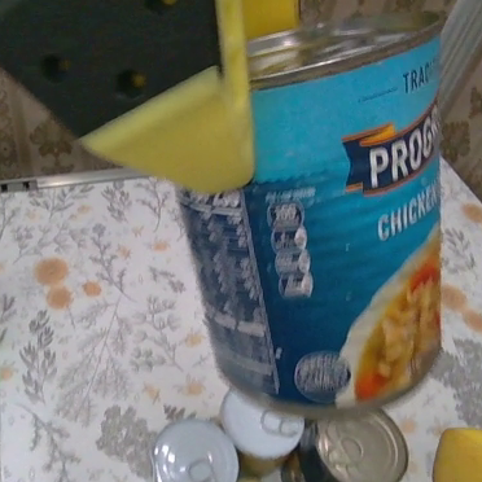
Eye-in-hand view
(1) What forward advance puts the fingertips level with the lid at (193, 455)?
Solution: Around 25 cm
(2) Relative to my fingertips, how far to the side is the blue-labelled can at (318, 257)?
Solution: 4 cm right
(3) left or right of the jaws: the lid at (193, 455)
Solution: Right
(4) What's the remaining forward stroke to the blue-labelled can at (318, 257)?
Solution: Around 5 cm
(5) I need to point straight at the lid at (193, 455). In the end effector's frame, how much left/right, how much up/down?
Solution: 1 cm right / 25 cm down
